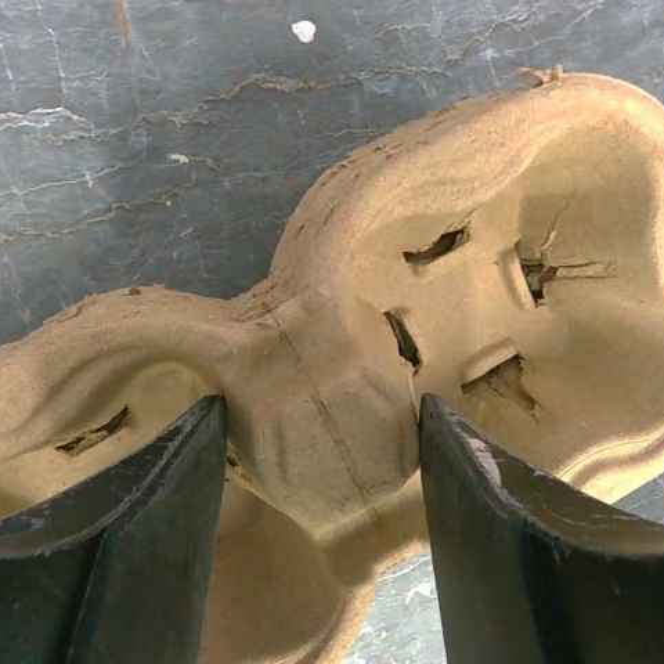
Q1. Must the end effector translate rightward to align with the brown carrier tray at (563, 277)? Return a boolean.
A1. true

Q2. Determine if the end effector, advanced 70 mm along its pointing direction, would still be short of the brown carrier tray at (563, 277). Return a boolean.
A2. false

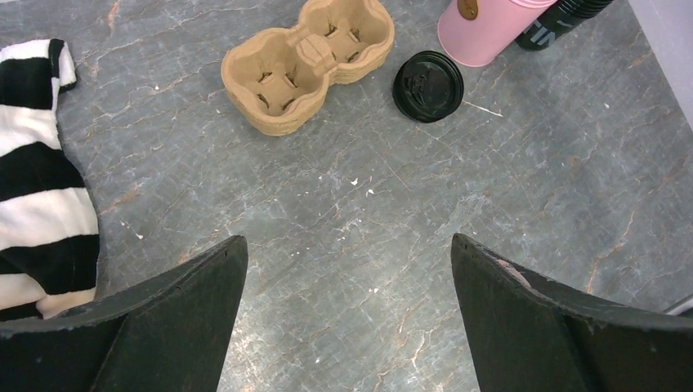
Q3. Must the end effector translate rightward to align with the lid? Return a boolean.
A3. true

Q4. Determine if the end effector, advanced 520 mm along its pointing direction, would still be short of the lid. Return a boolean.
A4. false

